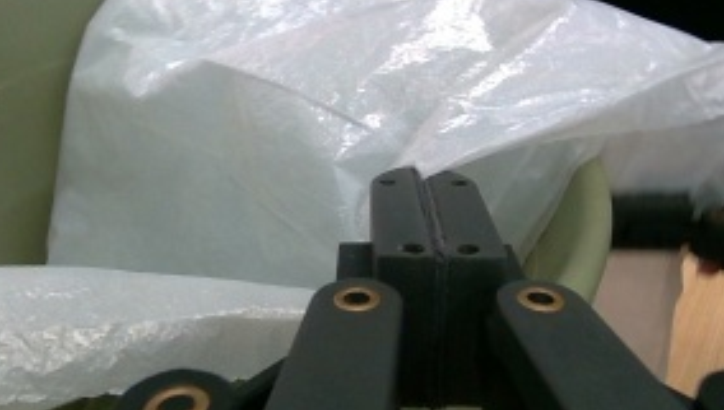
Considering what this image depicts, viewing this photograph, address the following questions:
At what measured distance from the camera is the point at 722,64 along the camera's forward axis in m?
0.173

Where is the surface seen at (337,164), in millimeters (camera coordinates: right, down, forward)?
(-6, -11, 145)

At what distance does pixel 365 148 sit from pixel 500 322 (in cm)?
8.1

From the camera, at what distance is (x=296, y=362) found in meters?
0.063

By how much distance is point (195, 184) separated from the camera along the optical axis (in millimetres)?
178

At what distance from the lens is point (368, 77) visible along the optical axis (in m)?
0.161

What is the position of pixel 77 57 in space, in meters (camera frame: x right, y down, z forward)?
(-0.104, -0.054, 0.208)

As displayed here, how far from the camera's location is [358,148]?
146 millimetres

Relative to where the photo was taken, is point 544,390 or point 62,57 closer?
point 544,390

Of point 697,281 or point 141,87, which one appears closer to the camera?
point 141,87

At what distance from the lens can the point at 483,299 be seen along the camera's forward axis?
85mm

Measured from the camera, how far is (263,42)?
174mm

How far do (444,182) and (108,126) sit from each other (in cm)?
13.1

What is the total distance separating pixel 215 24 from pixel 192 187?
53 millimetres

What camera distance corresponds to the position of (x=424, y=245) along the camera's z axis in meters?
0.087

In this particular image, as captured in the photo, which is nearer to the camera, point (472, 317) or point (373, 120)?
point (472, 317)

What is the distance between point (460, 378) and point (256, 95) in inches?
4.28

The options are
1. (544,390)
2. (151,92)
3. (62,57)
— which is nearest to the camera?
(544,390)

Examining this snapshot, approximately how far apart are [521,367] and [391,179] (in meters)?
0.056

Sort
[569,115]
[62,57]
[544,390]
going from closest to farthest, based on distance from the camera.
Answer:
[544,390]
[569,115]
[62,57]

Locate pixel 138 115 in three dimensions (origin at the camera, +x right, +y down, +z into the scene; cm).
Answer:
(-7.2, -2.9, 18.3)

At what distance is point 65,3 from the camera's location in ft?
0.683

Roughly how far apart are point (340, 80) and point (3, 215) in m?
0.135
